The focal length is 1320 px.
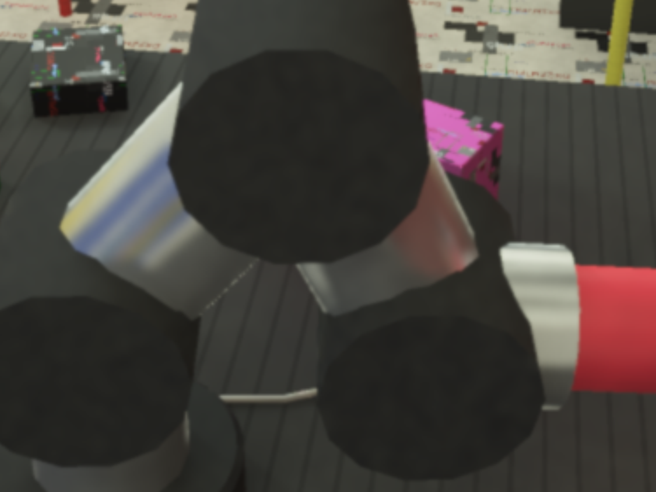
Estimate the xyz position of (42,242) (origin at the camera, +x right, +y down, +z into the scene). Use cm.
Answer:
(-13.0, -0.2, 61.7)

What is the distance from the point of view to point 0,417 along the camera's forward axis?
62.8cm

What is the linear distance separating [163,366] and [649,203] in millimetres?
479

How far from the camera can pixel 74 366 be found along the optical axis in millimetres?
609

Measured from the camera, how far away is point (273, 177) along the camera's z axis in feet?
1.790

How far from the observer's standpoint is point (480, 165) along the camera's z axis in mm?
854

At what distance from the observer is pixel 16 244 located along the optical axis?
628 millimetres

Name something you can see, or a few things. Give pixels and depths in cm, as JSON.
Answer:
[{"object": "box", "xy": [77, 70], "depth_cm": 105.8}]

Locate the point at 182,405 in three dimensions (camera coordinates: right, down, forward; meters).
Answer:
(-0.067, 0.073, 0.623)

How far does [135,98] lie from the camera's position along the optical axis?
108.1 cm

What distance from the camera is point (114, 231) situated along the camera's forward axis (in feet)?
1.962

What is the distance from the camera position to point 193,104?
1.721ft
